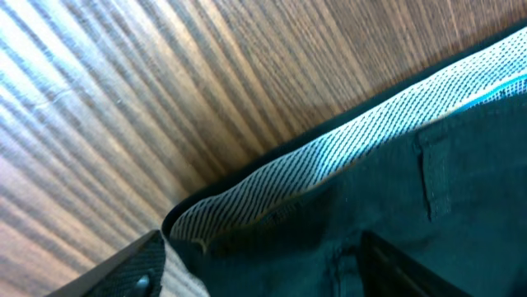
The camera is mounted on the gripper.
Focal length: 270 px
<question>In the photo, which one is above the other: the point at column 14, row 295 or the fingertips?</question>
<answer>the fingertips</answer>
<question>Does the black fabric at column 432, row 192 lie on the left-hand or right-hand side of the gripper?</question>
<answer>right</answer>
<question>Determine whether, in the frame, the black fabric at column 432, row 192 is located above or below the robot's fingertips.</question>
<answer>above</answer>
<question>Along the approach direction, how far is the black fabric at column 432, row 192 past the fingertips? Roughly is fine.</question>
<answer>approximately 0.03 meters</answer>
